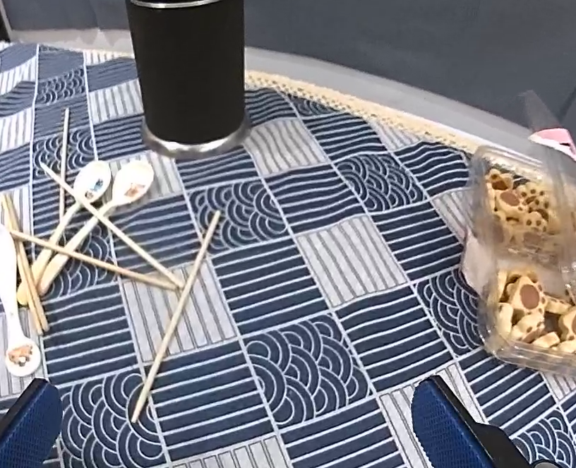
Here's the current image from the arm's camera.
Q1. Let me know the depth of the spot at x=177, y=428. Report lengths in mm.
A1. About 258 mm

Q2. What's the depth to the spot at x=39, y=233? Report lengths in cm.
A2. About 34.7 cm

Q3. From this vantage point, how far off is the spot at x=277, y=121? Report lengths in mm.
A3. About 458 mm

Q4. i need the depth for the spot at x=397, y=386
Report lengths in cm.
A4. About 28.9 cm

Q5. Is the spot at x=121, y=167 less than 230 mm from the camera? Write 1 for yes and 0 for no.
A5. 0

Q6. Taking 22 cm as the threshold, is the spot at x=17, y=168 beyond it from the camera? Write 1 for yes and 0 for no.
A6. 1

